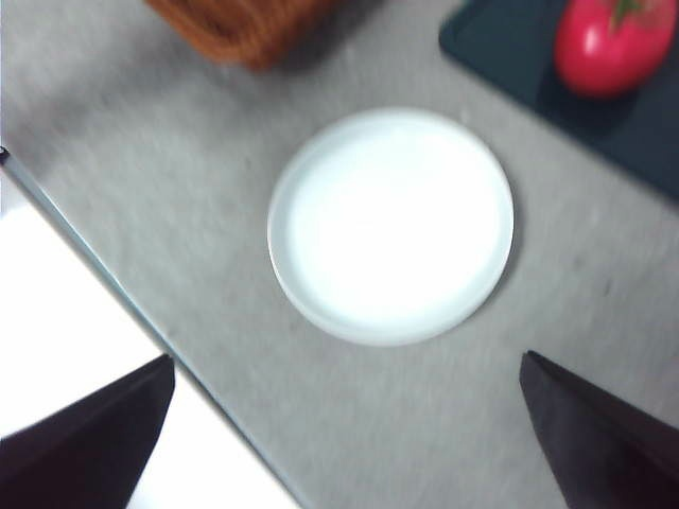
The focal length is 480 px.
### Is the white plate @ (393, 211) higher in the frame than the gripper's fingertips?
yes

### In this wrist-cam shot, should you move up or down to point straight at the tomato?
up

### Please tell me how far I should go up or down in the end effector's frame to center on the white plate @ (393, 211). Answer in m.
0.034 m down

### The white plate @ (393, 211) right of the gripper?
yes

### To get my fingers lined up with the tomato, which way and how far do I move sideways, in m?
0.173 m to the right

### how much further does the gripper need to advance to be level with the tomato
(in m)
0.239 m

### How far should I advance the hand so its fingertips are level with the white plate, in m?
0.260 m

